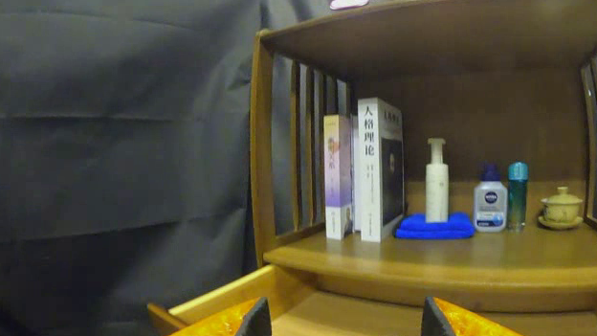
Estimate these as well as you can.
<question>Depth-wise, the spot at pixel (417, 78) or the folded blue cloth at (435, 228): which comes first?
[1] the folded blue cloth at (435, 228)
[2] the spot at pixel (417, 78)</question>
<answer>1</answer>
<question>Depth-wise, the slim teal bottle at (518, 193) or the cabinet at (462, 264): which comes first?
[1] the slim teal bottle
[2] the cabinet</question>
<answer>2</answer>
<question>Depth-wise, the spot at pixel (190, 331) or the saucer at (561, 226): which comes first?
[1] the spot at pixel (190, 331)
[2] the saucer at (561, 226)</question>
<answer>1</answer>
